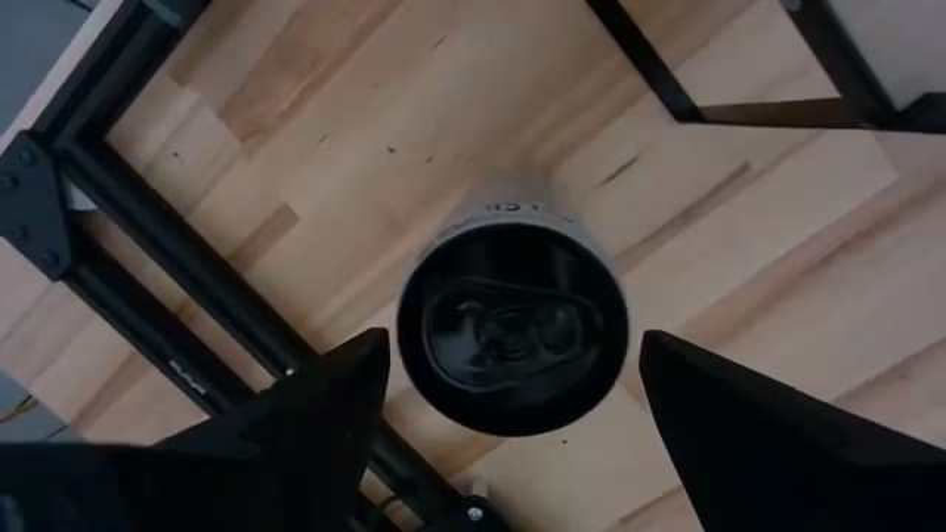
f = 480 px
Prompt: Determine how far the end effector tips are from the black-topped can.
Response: Approx. 0.9 centimeters.

